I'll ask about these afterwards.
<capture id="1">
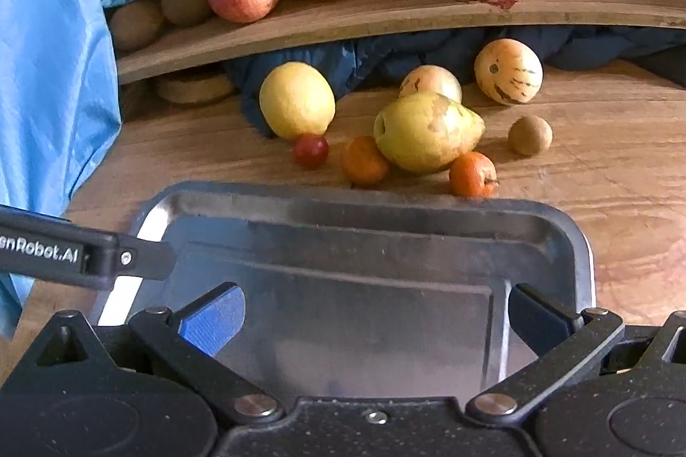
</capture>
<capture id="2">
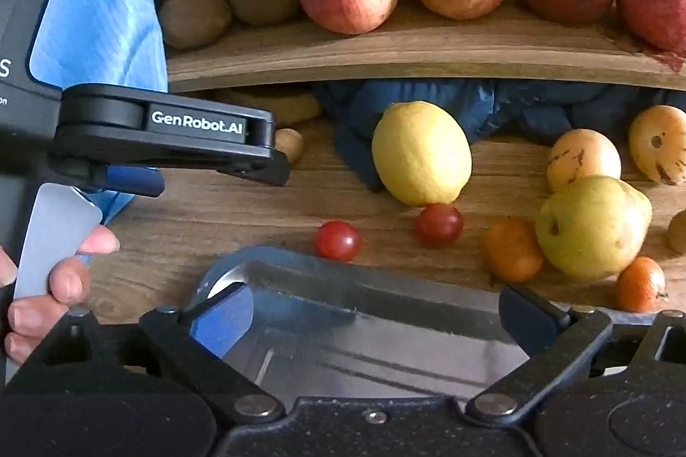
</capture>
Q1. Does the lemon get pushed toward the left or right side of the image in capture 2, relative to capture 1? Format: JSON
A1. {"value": "right"}

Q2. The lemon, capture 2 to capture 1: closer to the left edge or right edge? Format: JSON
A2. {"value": "left edge"}

